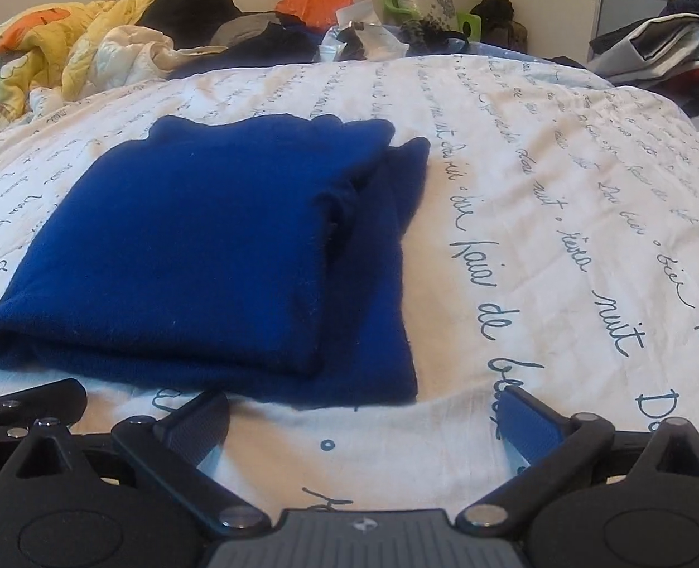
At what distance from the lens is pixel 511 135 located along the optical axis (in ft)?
1.215

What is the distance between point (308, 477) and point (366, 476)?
19 millimetres

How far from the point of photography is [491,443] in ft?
0.428

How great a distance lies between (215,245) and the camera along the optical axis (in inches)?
7.08

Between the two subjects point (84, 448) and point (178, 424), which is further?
point (178, 424)

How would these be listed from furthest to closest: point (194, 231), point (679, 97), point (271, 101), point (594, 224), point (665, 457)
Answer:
point (679, 97) > point (271, 101) > point (594, 224) > point (194, 231) > point (665, 457)

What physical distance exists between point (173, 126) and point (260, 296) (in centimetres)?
26.0

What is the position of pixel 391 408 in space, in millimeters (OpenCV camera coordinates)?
(15, 44, 144)

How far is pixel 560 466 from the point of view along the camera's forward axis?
66mm

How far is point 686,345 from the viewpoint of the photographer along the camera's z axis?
15.6cm

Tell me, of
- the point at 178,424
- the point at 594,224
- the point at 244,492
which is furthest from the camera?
the point at 594,224

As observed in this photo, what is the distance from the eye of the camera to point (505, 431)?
128 mm

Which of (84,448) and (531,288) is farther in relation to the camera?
(531,288)

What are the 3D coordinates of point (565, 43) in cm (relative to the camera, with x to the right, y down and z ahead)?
(131.2, -150.4, 200.5)

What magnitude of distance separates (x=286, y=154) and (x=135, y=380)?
0.162m

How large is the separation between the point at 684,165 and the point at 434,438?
476 mm

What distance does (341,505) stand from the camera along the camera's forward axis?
0.378 feet

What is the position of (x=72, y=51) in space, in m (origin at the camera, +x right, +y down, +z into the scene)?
(-0.643, -0.539, 0.690)

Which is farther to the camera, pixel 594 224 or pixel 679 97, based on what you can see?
pixel 679 97

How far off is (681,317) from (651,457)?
0.162 metres

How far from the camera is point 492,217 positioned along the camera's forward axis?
0.806 ft

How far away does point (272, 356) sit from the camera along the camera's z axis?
5.55 inches

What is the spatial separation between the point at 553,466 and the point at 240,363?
110 millimetres
